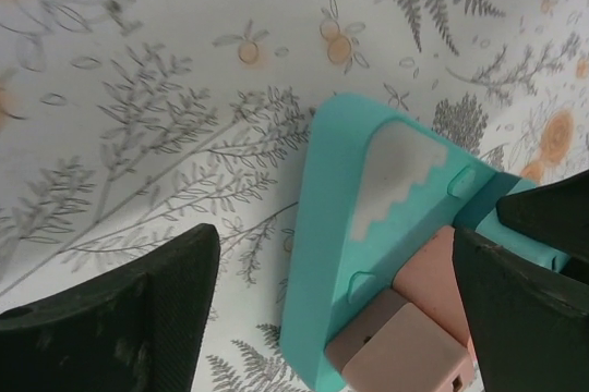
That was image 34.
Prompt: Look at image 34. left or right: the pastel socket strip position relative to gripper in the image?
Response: right

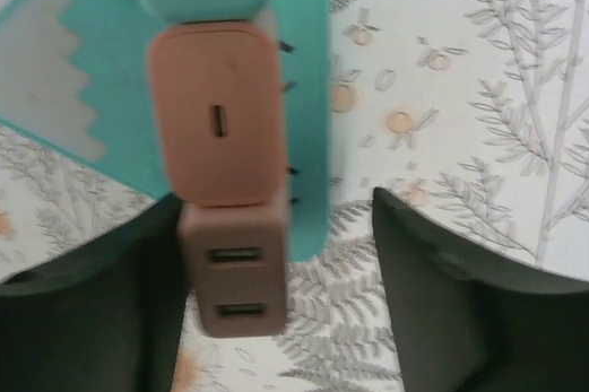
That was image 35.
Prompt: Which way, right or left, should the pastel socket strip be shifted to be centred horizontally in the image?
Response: right

